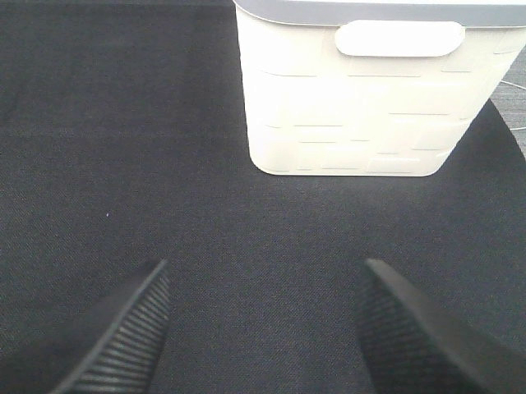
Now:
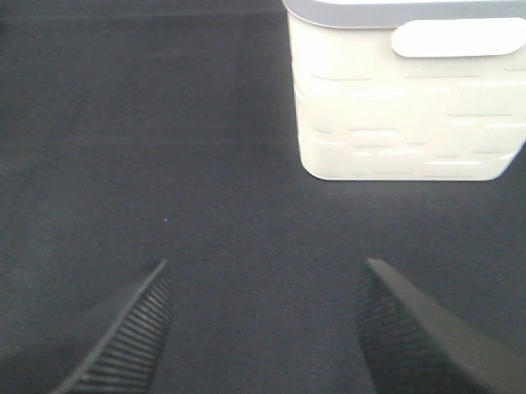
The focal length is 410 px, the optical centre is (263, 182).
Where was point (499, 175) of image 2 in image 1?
[435, 171]
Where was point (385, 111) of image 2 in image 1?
[330, 108]
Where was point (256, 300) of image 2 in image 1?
[202, 296]
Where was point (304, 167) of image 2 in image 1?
[253, 161]
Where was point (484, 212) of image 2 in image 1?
[421, 206]
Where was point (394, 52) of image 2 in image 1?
[337, 50]
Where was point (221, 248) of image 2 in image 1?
[167, 243]
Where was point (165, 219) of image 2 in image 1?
[107, 214]
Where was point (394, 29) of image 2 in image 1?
[338, 27]
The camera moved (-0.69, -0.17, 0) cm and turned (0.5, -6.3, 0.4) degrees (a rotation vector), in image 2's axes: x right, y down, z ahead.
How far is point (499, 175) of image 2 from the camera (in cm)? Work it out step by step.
In image 1: (435, 171)
Lens distortion: small
Without the rotation = (435, 171) rotated by (-0.5, 6.3, -0.4) degrees = (491, 173)
Parallax in x = 491 − 499 = -8 px, too small to triangulate
Depth ≈ 42.6 cm
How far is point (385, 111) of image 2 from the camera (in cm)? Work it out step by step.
In image 1: (330, 108)
Lens distortion: small
Without the rotation = (330, 108) rotated by (-0.5, 6.3, -0.4) degrees = (377, 109)
Parallax in x = 377 − 385 = -8 px, too small to triangulate
Depth ≈ 35.8 cm
